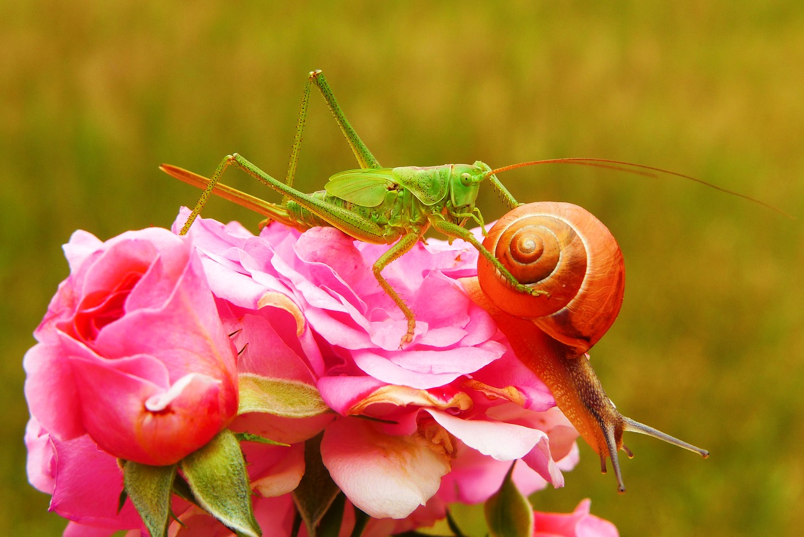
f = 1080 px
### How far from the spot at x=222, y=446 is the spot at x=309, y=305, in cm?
2.3cm.

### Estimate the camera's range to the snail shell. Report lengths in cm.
14.5cm.

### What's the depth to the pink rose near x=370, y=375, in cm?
14.4cm.

